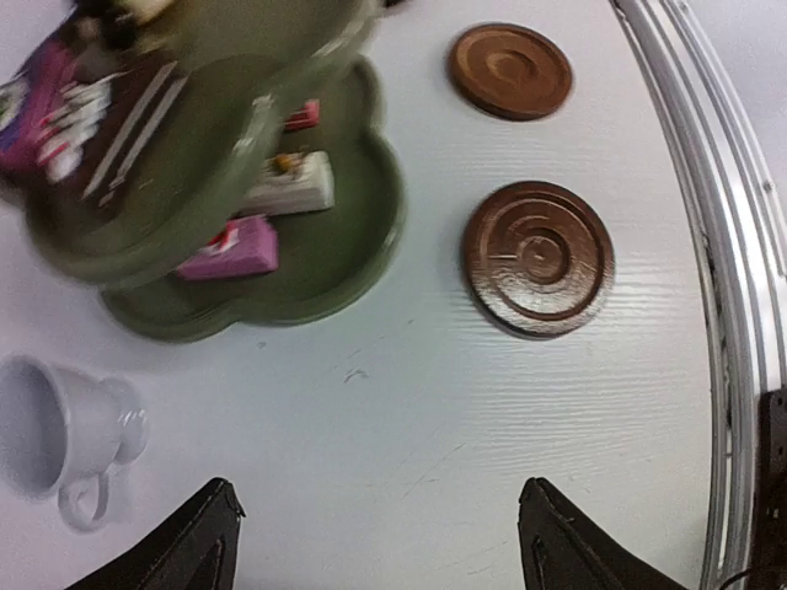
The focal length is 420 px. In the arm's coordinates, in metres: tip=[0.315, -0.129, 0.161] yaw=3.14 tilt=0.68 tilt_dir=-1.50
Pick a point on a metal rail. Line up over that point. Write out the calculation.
Metal rail: at (726, 246)
Going straight down, the gripper lands at: (397, 434)
Error right in the picture ≈ 0.272 m
Error up in the picture ≈ 0.124 m
Picture right, in the arm's axes = (cos(yaw), sin(yaw)) = (cos(3.14), sin(3.14)) = (-1.000, 0.002)
Picture up, in the arm's axes = (-sin(yaw), cos(yaw)) = (-0.002, -1.000)
Move = error right * picture right + error up * picture up = 0.272 * (-1.000, 0.002) + 0.124 * (-0.002, -1.000) = (-0.272, -0.123) m
Target = tip + move = (0.315, -0.129) + (-0.272, -0.123) = (0.043, -0.252) m
Length of the move = sqrt((-0.272)^2 + (-0.123)^2) = 0.299 m
Lined up already (within 0.02 m)? 0.299 >= 0.02, so no
